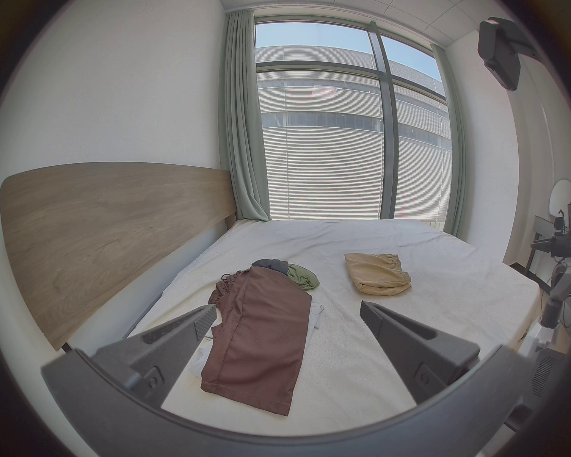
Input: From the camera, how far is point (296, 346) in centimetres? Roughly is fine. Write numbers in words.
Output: Thirty centimetres
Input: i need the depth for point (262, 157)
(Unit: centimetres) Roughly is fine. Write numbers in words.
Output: One hundred twenty-nine centimetres
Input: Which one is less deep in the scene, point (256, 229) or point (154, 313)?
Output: Point (154, 313)
